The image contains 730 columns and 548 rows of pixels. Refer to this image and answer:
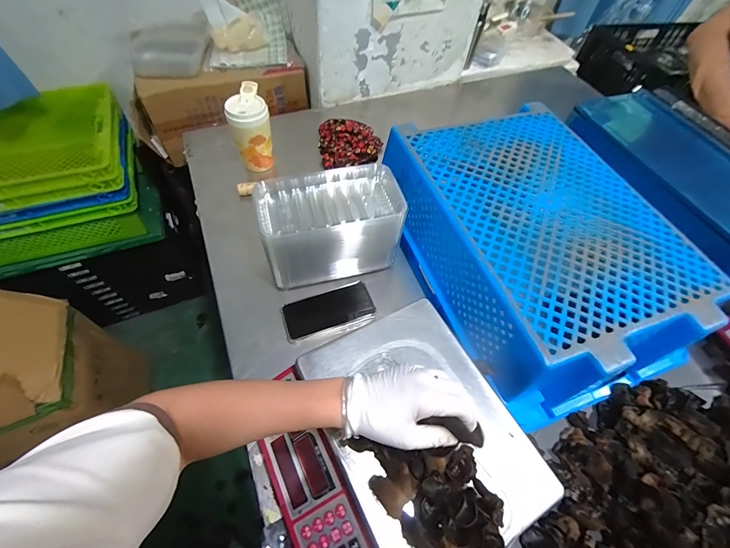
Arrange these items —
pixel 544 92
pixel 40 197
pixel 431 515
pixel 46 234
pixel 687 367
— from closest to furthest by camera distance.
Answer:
1. pixel 431 515
2. pixel 687 367
3. pixel 40 197
4. pixel 46 234
5. pixel 544 92

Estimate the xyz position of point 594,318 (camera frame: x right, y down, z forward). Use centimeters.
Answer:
(31.2, 6.1, 45.1)

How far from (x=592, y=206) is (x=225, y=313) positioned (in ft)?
2.213

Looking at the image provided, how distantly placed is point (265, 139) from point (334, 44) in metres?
0.347

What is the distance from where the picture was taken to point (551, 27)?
1504 mm

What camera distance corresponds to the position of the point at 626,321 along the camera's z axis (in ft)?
1.493

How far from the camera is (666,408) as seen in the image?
20.86 inches

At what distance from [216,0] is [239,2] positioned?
119mm

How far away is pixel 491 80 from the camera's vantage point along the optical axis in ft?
4.111

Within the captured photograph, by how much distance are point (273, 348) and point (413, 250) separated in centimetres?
32.5

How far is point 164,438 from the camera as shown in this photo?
0.915ft

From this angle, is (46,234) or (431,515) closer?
(431,515)

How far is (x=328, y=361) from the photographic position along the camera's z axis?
448 millimetres

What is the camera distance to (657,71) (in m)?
1.148

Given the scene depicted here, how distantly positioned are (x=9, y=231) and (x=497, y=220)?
47.33 inches

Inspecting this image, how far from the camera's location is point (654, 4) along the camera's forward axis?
1496mm

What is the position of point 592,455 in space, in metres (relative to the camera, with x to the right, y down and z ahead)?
(0.341, 0.272, 0.499)

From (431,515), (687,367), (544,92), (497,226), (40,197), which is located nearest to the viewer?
(431,515)

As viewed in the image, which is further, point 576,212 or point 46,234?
point 46,234

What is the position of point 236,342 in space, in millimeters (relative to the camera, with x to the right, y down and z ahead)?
(-219, 118, 568)

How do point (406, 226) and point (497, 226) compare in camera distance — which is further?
point (406, 226)

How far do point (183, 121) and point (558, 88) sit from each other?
1354mm

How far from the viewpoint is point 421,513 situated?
13.60 inches
